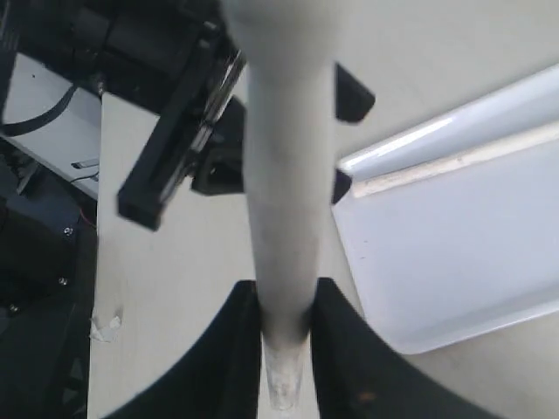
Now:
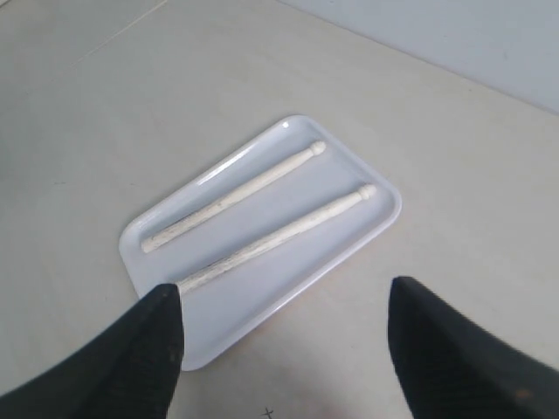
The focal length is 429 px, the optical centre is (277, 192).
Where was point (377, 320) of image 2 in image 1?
out of view
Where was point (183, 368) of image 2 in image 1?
[389, 345]
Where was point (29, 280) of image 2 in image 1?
[232, 195]
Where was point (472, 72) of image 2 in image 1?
out of view
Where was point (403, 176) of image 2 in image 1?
out of view
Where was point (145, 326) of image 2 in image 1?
on the gripper
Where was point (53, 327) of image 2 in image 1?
[249, 249]
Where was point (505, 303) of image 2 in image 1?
out of view
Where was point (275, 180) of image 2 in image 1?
[548, 142]
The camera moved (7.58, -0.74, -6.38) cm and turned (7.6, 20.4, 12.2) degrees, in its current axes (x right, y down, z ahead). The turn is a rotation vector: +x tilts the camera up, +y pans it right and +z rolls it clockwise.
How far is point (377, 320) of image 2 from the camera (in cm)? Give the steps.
Match in image 1: out of view, so can't triangulate
Depth ≈ 35.2 cm
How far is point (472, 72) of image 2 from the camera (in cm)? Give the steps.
Match in image 1: out of view, so can't triangulate
Depth ≈ 46.8 cm
